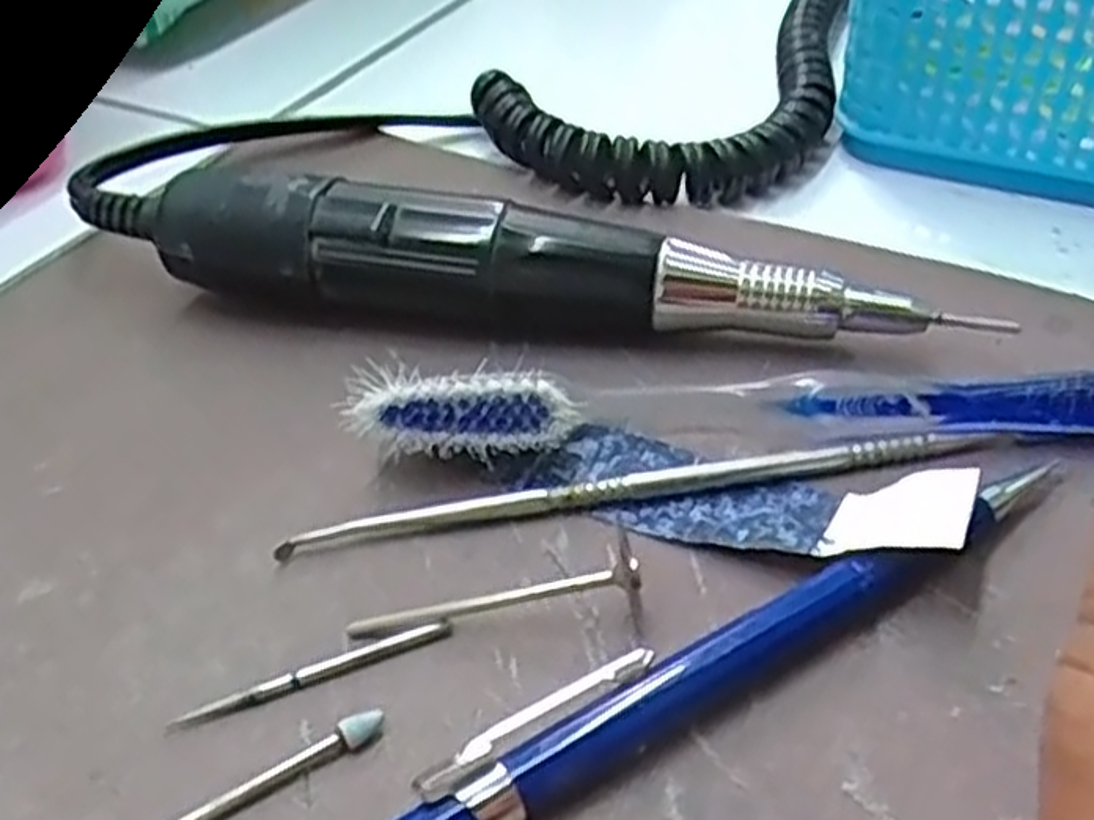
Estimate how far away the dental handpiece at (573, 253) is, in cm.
22.2
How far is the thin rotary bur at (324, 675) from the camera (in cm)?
16.5
